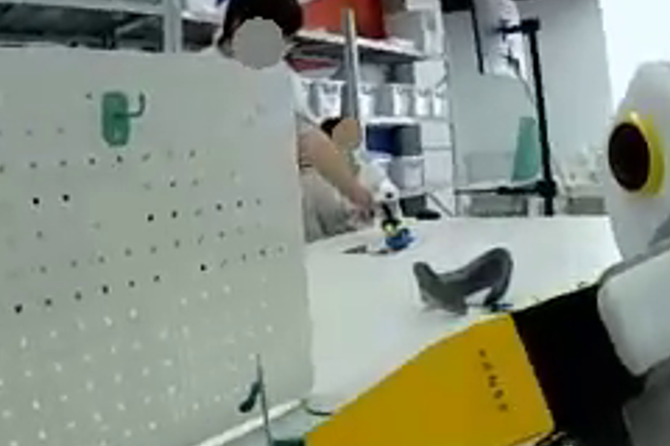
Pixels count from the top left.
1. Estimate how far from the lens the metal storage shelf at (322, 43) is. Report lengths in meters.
3.854 m.
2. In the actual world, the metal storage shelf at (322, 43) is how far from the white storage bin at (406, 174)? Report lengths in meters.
1.308 m.
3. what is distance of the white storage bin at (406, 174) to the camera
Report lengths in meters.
4.531 m.
